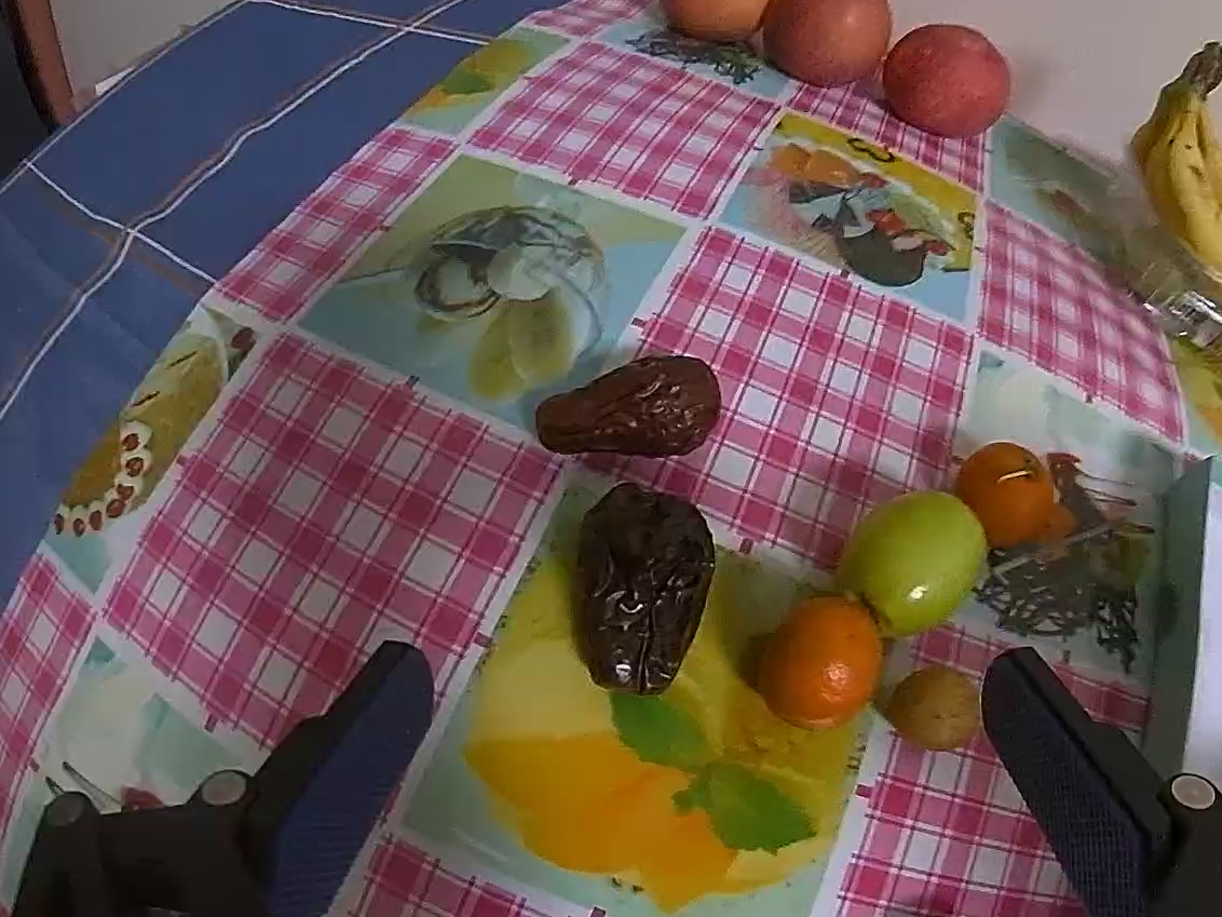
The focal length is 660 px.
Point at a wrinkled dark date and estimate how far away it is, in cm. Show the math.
Location: (646, 587)
Endpoints: (627, 693), (656, 490)
Size in pixels = √((656 - 627)² + (693 - 490)²) = 205 px
True size ≈ 5.3 cm
Distance = focal length × true size / size in pixels = 660 × 5.3 / 205 = 17.1 cm
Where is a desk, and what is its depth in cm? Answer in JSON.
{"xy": [390, 449], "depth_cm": 19.4}
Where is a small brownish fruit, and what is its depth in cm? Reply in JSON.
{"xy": [932, 709], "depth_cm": 16.6}
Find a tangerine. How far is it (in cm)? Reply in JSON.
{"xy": [818, 662], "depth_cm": 15.7}
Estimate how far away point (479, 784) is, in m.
0.153
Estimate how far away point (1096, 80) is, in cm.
34.7
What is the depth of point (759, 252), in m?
0.262
